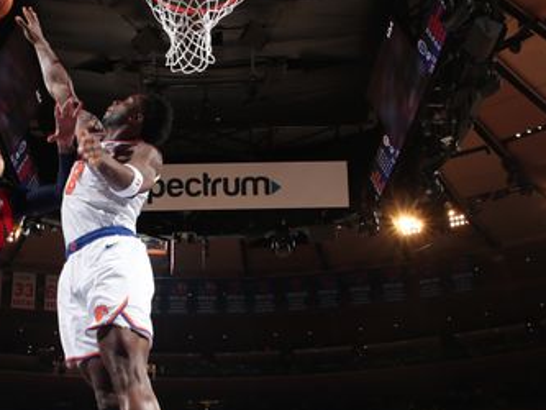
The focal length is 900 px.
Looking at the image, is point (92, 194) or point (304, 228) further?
point (304, 228)

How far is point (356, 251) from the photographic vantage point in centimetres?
2993

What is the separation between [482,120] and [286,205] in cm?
844

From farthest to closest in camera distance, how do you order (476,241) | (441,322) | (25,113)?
(441,322), (476,241), (25,113)

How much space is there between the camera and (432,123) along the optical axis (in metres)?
11.0

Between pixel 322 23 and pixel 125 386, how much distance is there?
787cm

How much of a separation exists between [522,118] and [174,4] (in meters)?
11.3

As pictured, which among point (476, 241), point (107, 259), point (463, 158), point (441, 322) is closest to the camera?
point (107, 259)

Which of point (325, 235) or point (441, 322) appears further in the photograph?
point (441, 322)

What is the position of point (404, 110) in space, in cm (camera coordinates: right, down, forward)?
(151, -109, 1080)

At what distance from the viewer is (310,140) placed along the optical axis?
538 inches

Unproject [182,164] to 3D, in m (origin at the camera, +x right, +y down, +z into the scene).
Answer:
(-1.17, -0.51, 11.55)

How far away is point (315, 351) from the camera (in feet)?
121

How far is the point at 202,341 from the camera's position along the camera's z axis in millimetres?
36185

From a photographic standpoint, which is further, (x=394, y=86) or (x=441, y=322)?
(x=441, y=322)

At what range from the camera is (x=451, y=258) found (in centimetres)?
3084

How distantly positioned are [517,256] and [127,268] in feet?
91.4

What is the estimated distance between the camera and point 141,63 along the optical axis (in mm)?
11671

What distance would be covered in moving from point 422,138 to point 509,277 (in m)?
22.1

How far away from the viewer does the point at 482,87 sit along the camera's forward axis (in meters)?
10.5

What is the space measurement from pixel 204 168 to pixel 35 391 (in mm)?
25974

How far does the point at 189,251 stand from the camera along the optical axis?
29.8 metres

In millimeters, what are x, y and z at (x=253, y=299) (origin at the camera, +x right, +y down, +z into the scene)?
(-750, 3535, 33521)
